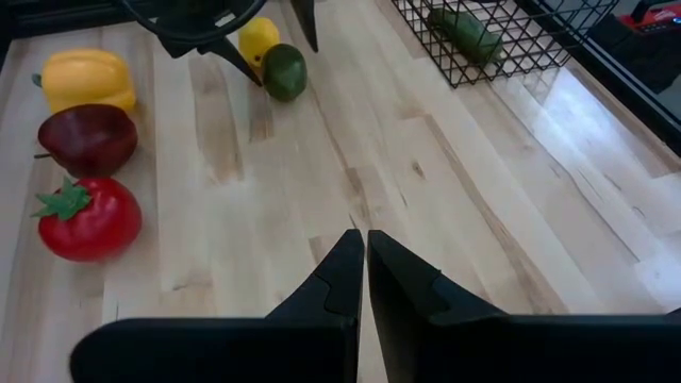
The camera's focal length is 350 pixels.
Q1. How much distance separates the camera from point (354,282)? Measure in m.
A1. 0.071 meters

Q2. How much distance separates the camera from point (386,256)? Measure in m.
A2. 0.084 meters

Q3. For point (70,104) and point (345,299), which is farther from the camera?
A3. point (70,104)

